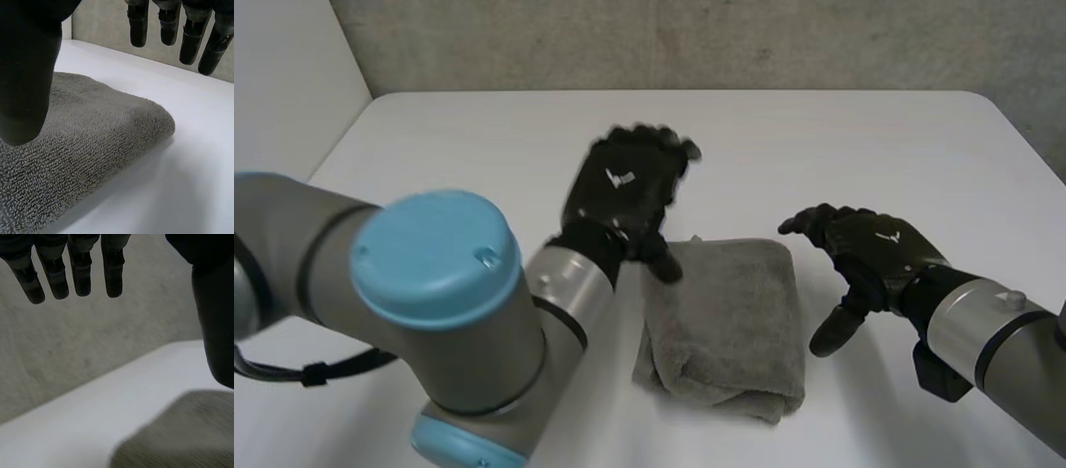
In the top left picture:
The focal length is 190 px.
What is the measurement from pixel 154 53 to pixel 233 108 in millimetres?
404

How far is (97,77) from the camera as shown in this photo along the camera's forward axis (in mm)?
518

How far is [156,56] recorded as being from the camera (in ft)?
2.44

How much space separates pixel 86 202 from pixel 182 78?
50.6 cm

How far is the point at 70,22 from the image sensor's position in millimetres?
937

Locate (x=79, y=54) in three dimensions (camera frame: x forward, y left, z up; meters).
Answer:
(0.698, 0.135, 0.224)

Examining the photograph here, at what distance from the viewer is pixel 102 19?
2.761ft

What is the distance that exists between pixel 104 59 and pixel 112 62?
0.04m

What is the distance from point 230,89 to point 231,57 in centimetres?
11.8

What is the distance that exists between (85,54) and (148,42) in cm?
25.1

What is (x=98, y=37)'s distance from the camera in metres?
0.89

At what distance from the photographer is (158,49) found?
729 mm

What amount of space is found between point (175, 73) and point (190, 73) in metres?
0.06

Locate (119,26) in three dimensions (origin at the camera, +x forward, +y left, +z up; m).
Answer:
(0.800, -0.010, 0.381)

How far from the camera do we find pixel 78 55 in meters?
0.69

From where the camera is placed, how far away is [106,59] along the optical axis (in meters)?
0.69

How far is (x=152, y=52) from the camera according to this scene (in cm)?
74.9

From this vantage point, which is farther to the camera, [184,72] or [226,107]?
[184,72]

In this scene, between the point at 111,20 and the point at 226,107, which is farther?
the point at 111,20

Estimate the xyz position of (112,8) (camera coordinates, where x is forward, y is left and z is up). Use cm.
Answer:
(79.1, 1.7, 45.0)
